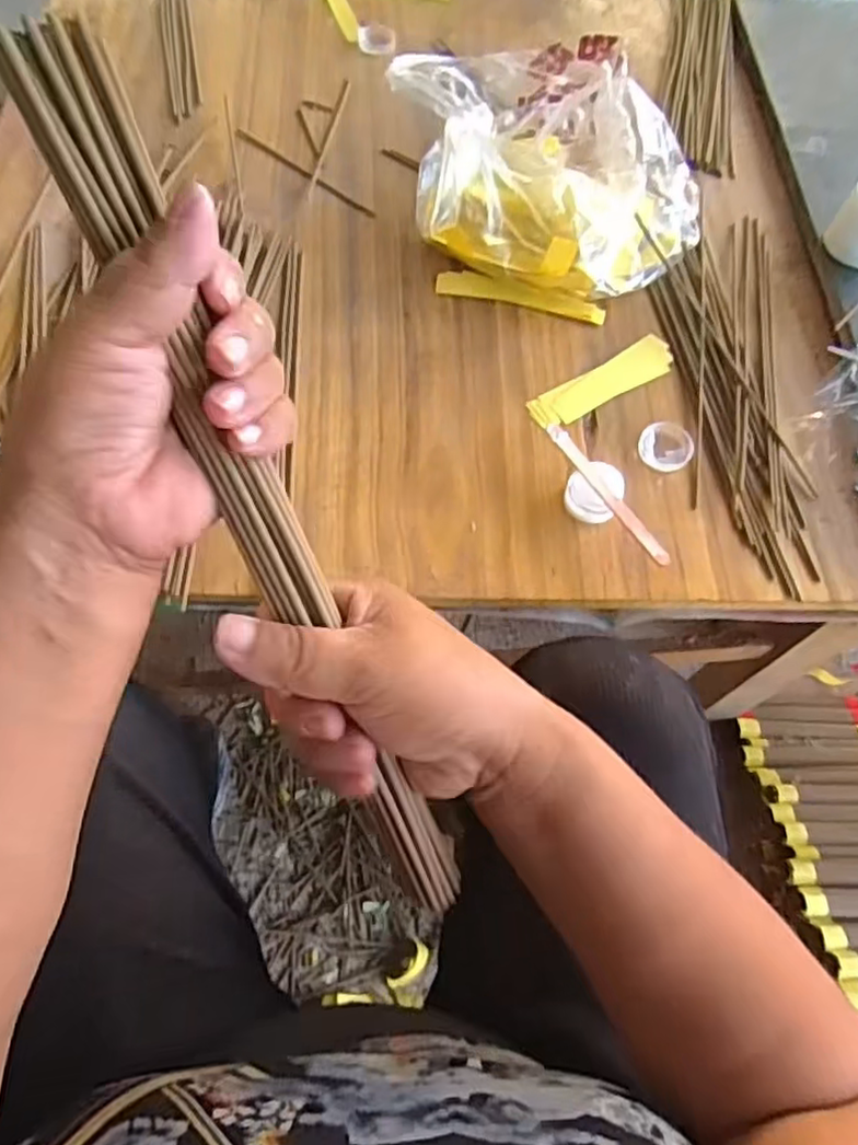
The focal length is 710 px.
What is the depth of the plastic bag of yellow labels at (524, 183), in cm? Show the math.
Edge pixels: (417, 183), (698, 185)
True size ≈ 23.4 cm
Apparent size = √((698 − 417)² + (185 − 183)²) = 281 px
Distance from the camera = focal length × true size ÷ apparent size = 710 × 23.4 ÷ 281 = 59.1 cm
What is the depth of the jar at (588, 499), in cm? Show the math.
Edge pixels: (594, 461), (594, 525)
True size ≈ 4.4 cm
Apparent size = 525 − 461 = 64 px
Distance from the camera = focal length × true size ÷ apparent size = 710 × 4.4 ÷ 64 = 48.8 cm
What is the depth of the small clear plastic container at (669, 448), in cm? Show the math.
Edge pixels: (637, 447), (695, 447)
True size ≈ 4.2 cm
Apparent size = 695 − 637 = 58 px
Distance from the camera = focal length × true size ÷ apparent size = 710 × 4.2 ÷ 58 = 51.4 cm
